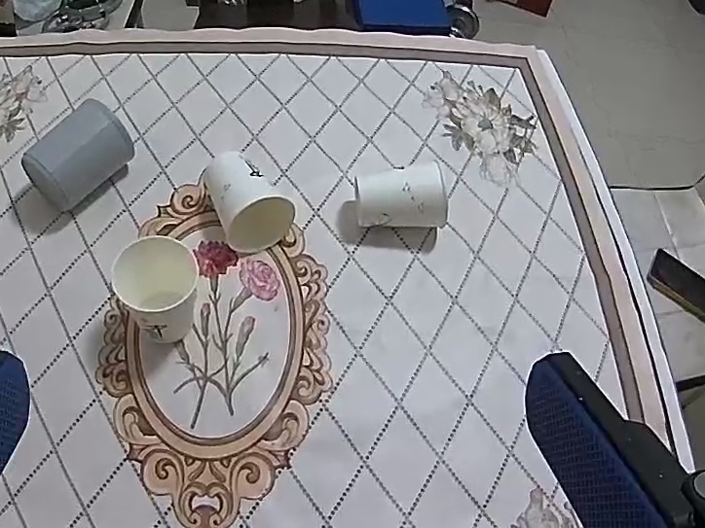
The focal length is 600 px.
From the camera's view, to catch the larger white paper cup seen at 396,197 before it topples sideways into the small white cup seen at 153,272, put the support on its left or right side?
Left
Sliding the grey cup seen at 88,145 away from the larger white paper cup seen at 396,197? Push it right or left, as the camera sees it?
Left
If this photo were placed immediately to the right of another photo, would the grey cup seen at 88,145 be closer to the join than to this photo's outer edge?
Yes
